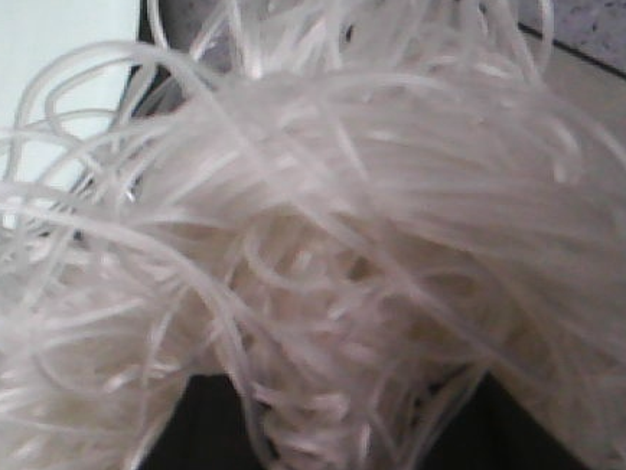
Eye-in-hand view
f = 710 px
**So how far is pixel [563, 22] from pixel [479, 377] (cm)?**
14.3

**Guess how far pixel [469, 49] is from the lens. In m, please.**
0.136

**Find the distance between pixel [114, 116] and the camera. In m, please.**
0.193

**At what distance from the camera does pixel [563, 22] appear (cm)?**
21.1

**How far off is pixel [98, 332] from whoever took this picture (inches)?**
5.1

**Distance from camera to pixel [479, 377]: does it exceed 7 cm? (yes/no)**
Yes.

